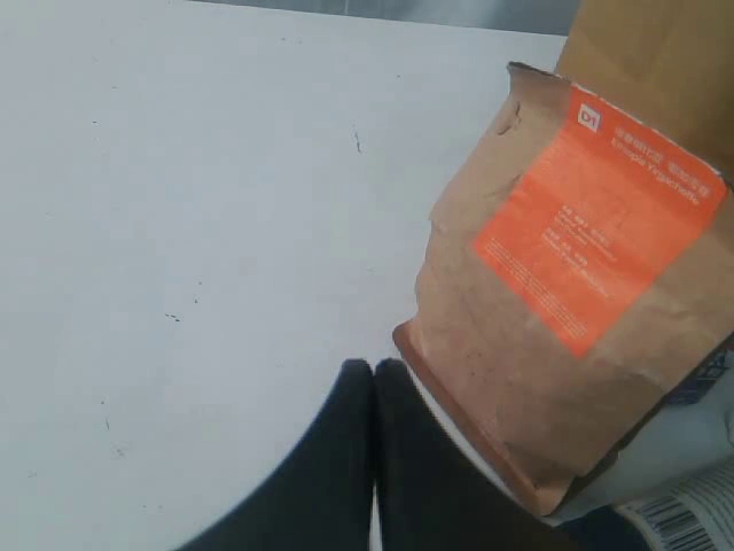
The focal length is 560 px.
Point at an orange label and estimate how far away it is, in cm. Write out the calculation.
Pixel: (613, 200)
Endpoints: (538, 315), (655, 132)
Apparent size = √((655 - 538)² + (315 - 132)²) = 217 px
Real size ≈ 8.5 cm
Depth = focal length · real size / apparent size = 560 · 8.5 / 217 = 21.9 cm
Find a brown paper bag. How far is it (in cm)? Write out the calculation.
Pixel: (575, 286)
Endpoints: (433, 224), (685, 376)
Apparent size = √((685 - 433)² + (376 - 224)²) = 294 px
Real size ≈ 12.7 cm
Depth = focal length · real size / apparent size = 560 · 12.7 / 294 = 24.2 cm
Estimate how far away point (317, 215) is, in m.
0.42
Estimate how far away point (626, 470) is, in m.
0.30
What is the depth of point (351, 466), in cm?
7.7
